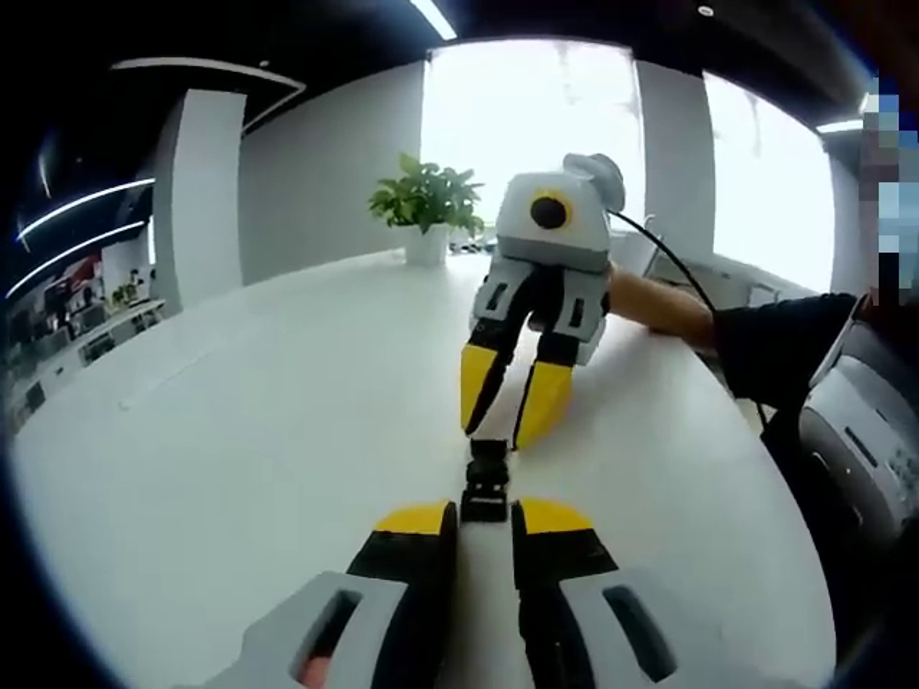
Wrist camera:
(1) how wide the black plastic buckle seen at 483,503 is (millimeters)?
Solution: 20
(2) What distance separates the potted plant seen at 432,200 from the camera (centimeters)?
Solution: 79.3
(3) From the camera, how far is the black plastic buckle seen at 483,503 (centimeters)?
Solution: 13.0
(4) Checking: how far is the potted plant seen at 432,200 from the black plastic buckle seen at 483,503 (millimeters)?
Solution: 859
